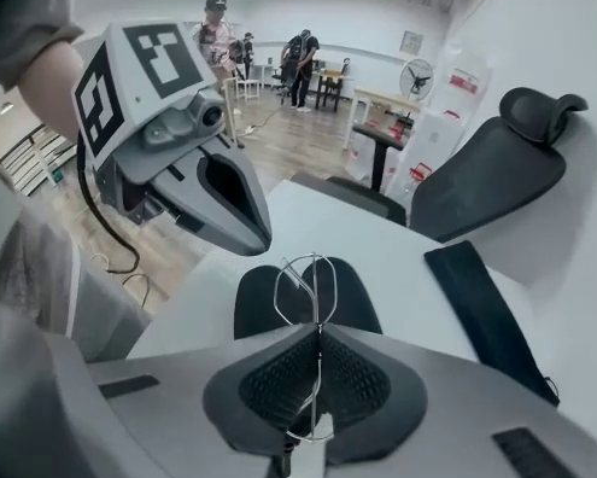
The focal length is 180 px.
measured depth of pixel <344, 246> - 10.7in.
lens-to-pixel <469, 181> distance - 16.4in.
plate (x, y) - Plate not found.
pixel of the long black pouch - <485, 309>
